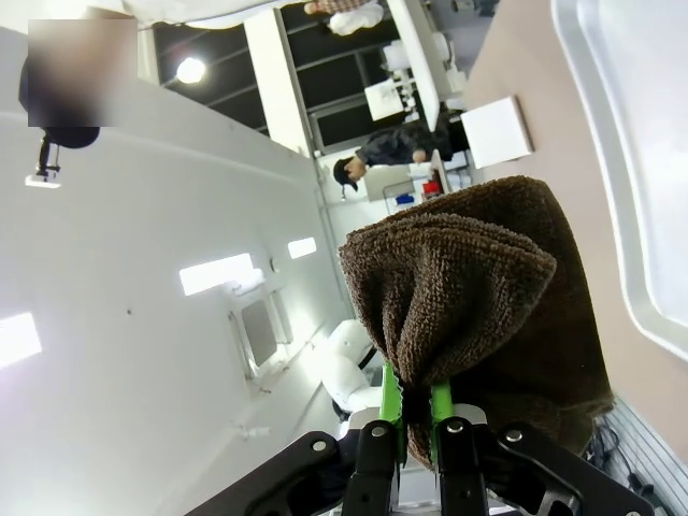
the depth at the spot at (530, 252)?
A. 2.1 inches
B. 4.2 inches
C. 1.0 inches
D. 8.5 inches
B
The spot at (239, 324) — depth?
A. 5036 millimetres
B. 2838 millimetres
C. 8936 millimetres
B
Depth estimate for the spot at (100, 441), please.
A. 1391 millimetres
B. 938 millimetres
A
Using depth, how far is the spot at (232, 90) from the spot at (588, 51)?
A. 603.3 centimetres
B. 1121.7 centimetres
A
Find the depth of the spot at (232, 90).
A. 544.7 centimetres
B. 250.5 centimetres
A
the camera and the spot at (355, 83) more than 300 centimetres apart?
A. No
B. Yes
B
